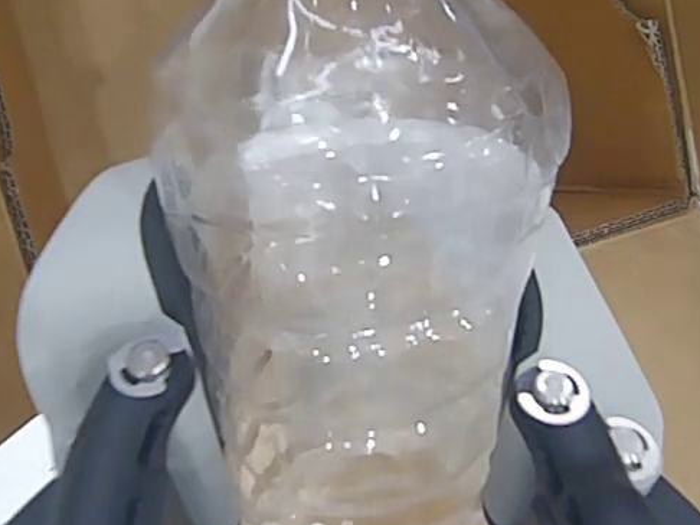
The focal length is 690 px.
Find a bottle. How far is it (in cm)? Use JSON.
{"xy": [357, 137], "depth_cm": 9.0}
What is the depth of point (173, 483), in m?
0.092
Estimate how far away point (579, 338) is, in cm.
10.6
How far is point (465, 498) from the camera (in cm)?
11.5
